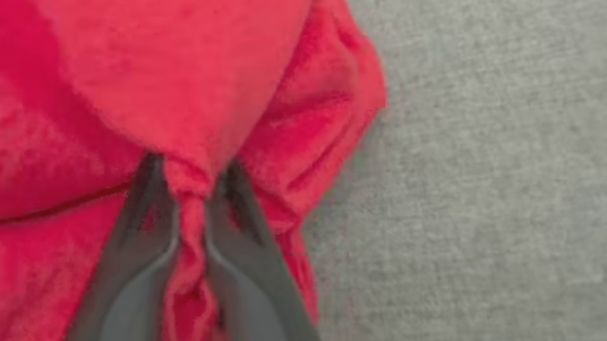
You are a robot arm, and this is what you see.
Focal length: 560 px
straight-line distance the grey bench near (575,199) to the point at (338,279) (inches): 1.8
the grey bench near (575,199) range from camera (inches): 4.6
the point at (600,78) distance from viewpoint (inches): 5.2
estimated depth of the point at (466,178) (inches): 4.9
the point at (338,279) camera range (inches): 4.7
